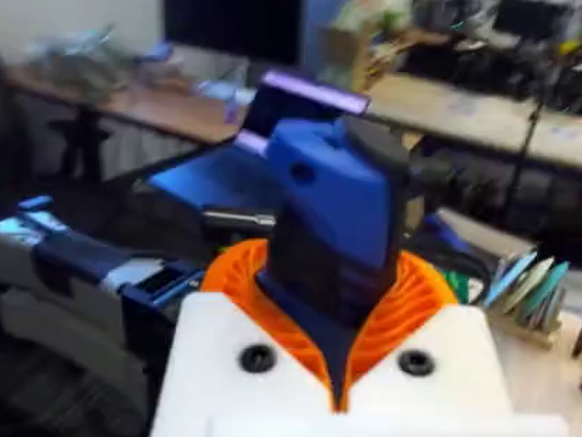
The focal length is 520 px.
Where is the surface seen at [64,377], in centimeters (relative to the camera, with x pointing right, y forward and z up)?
(-81.3, 191.5, -57.2)

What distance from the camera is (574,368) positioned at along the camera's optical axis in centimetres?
70.0

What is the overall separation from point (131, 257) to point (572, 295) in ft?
2.928

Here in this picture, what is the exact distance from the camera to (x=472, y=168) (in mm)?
3087

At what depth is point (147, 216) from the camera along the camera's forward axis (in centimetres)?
290.0

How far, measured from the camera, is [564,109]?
2.716 m

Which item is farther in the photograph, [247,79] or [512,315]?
[247,79]

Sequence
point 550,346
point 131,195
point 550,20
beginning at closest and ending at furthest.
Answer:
point 550,346 → point 131,195 → point 550,20

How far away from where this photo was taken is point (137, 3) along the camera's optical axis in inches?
112.93

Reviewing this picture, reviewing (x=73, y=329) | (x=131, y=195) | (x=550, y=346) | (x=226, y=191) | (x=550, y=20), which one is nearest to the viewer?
(x=73, y=329)

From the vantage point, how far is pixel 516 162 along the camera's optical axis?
2044 mm

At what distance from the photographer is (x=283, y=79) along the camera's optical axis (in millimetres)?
1196

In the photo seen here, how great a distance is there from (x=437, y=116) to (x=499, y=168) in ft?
2.940

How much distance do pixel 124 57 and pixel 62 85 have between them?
28.2 cm

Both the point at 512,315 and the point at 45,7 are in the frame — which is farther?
the point at 45,7

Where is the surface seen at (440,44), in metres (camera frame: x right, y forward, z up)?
(1.230, 4.176, 1.436)

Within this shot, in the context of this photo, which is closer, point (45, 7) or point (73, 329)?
point (73, 329)

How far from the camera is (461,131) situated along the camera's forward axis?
2.168 m

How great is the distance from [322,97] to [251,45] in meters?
0.999

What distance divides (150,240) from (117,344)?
228.9 cm

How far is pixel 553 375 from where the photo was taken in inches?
26.81

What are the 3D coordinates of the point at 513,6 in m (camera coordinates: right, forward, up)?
(2.175, 4.906, 2.078)

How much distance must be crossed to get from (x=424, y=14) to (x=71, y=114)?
3.713 metres
